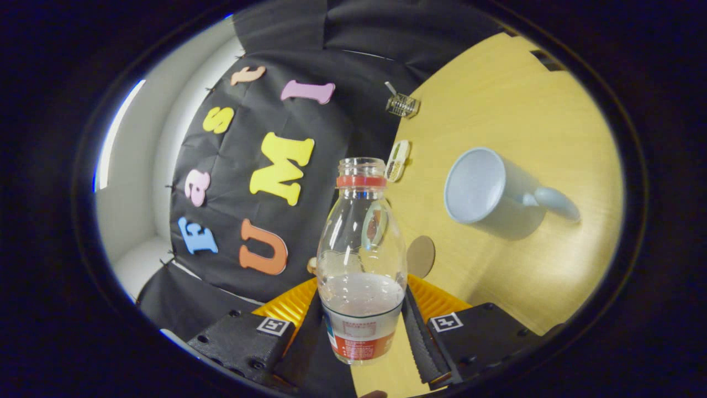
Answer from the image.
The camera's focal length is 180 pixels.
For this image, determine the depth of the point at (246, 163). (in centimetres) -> 74.5 centimetres
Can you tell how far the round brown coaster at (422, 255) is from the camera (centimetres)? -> 31.1 centimetres
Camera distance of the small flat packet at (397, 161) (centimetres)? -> 57.8 centimetres
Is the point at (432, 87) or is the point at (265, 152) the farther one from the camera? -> The point at (265, 152)
